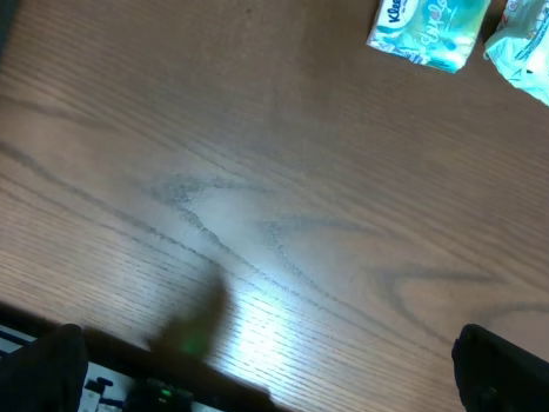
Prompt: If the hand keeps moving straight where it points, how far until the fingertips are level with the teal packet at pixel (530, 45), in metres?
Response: About 0.211 metres.

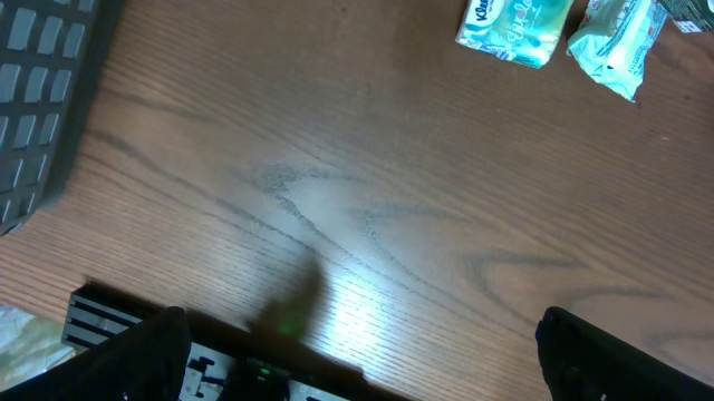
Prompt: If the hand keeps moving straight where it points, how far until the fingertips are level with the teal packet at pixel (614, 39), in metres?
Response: About 0.211 metres.

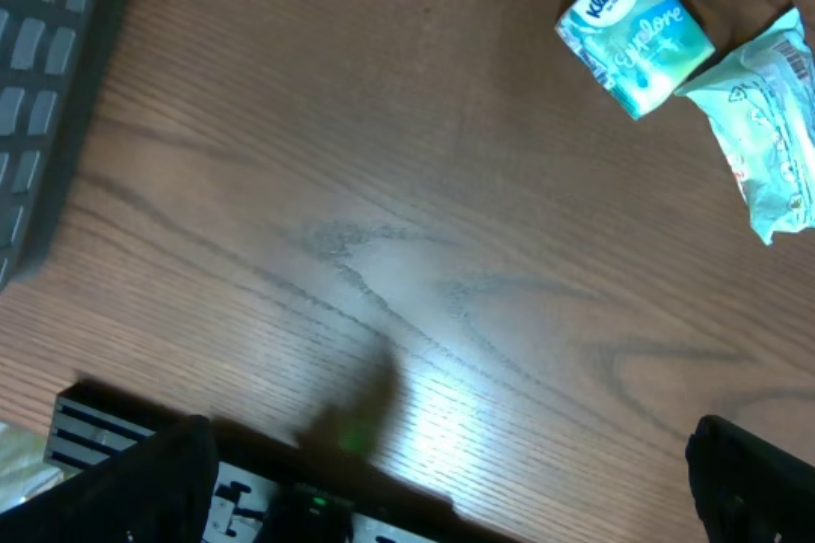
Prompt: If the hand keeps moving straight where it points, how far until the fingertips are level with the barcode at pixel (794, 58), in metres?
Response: About 0.226 metres.

